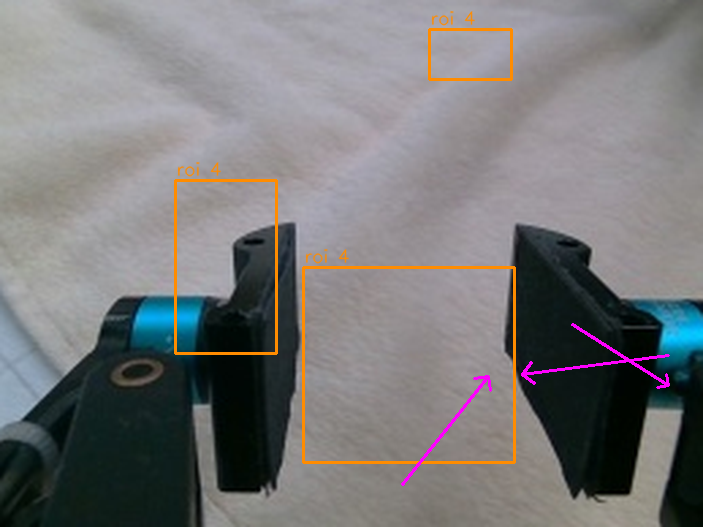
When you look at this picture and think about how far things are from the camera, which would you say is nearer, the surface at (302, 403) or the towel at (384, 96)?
The surface at (302, 403).
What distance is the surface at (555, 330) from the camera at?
86 mm.
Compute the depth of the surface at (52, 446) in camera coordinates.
65 mm.
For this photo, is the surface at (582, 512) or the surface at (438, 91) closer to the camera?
The surface at (582, 512).
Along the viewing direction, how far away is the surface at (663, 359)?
75 mm.
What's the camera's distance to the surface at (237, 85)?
245 mm.
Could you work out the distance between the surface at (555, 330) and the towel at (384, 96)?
180 mm.
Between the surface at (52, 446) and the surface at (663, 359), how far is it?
74 mm.
